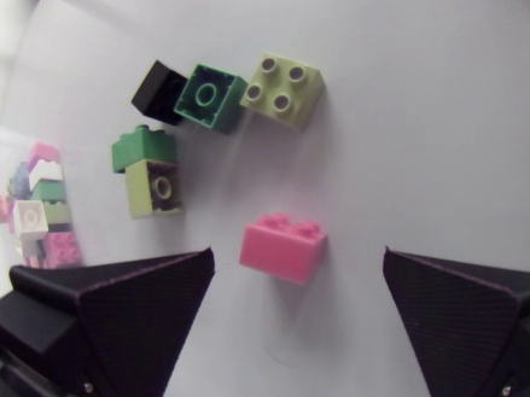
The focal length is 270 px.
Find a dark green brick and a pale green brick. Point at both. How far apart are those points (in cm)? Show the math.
Dark green brick: at (210, 97), depth ≈ 14.3 cm
Pale green brick: at (284, 88), depth ≈ 12.7 cm
Difference in the image plane ≈ 4.3 cm
Depth difference = 14.3 - 12.7 = 1.6 cm
Total distance = √(difference in the image plane² + depth difference²) = √(4.3² + 1.6²) = 4.6 cm
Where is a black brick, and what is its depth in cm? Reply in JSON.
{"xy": [156, 88], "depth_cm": 13.4}
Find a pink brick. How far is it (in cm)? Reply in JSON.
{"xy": [284, 245], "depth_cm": 11.2}
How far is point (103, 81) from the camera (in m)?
0.20
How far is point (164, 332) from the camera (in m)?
0.06
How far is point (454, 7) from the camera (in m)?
0.12
